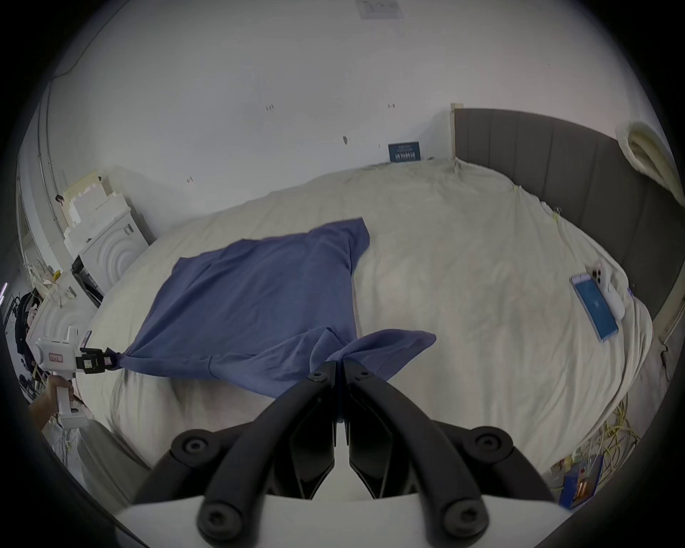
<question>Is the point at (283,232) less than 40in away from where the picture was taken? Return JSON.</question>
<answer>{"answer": true}</answer>
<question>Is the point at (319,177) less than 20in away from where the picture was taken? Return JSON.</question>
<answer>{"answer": false}</answer>
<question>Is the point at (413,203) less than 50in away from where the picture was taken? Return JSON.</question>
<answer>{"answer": true}</answer>
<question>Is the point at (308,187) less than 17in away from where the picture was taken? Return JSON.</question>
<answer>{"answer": false}</answer>
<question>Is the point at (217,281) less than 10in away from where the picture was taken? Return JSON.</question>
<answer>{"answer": false}</answer>
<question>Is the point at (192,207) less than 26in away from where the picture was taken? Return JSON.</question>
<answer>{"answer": false}</answer>
